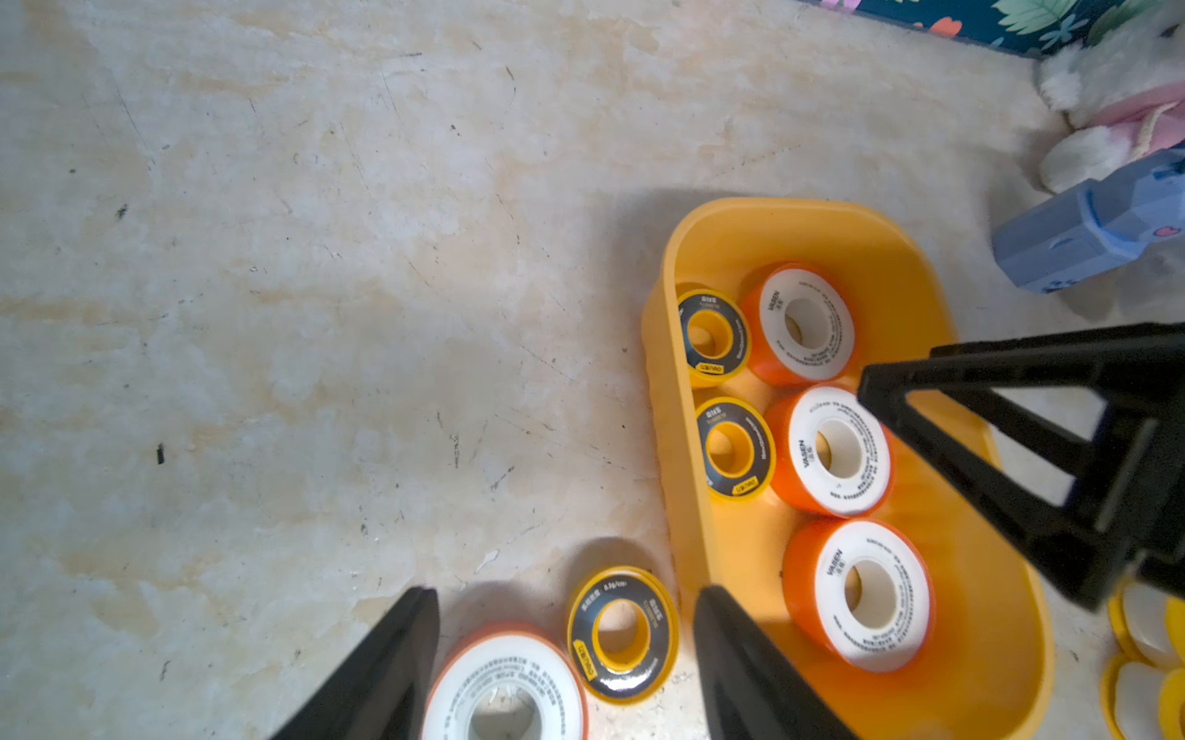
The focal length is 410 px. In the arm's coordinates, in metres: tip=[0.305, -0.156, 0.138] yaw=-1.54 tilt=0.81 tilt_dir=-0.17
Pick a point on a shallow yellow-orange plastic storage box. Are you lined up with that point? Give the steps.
Shallow yellow-orange plastic storage box: at (972, 689)
Spot straight below the gripper: (527, 556)
Error right in the image ≈ 0.197 m
Error up in the image ≈ -0.052 m
Image right, in the arm's axes = (cos(yaw), sin(yaw)) = (cos(-1.54), sin(-1.54)) = (0.031, -1.000)
Image up, in the arm's axes = (-sin(yaw), cos(yaw)) = (1.000, 0.031)
Move = error right × image right + error up × image up = 0.197 × (0.031, -1.000) + (-0.052) × (1.000, 0.031) = (-0.046, -0.199) m
Goal = tip + move = (0.305, -0.156) + (-0.046, -0.199) = (0.259, -0.355) m
Length of the move = √((-0.046)² + (-0.199)²) = 0.204 m
Lined up (within 0.02 m)? 0.204 ≥ 0.02, so no
